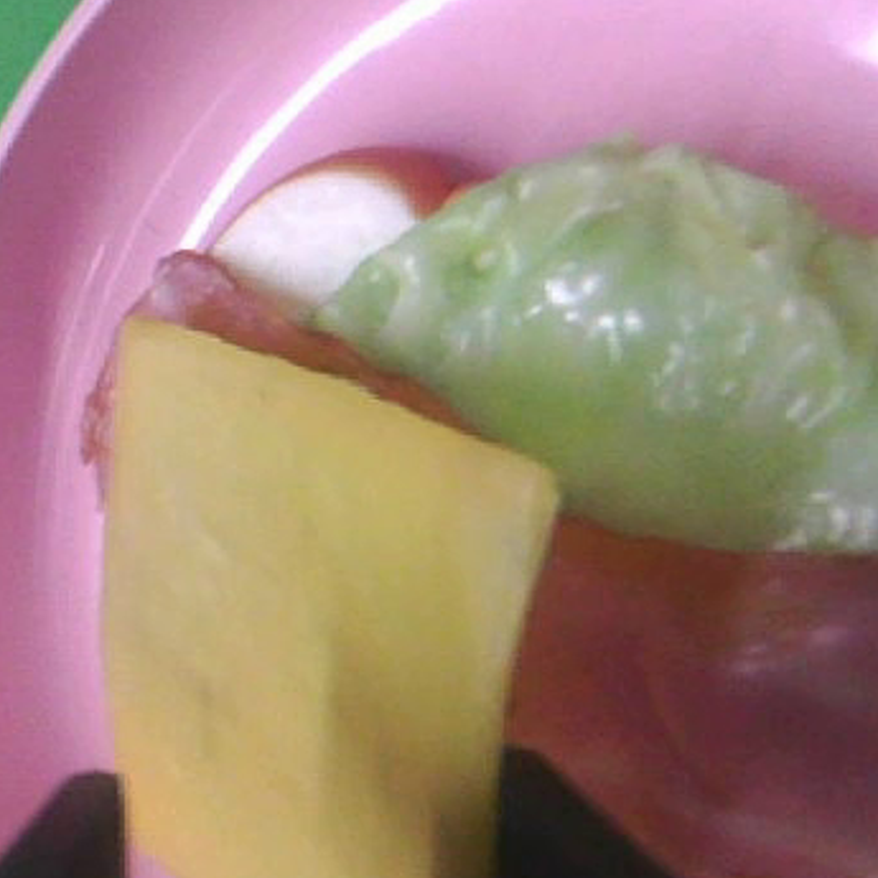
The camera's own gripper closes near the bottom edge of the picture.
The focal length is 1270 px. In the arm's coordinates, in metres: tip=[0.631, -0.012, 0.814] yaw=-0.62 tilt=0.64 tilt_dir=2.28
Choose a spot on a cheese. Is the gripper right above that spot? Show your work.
Cheese: at (291, 724)
Where the gripper would land: (352, 807)
Gap right in the picture ≈ -0.012 m
Gap up in the picture ≈ 0.005 m
Picture right, in the arm's axes = (cos(yaw), sin(yaw)) = (cos(-0.62), sin(-0.62)) = (0.814, -0.581)
Picture up, in the arm's axes = (-sin(yaw), cos(yaw)) = (0.581, 0.814)
Move = gap right × picture right + gap up × picture up = -0.012 × (0.814, -0.581) + 0.005 × (0.581, 0.814) = (-0.007, 0.011) m
Goal = tip + move = (0.631, -0.012) + (-0.007, 0.011) = (0.624, -0.001) m
Distance to move = √((-0.007)² + 0.011²) = 0.013 m
Lined up (within 0.02 m)? 0.013 < 0.02, so yes
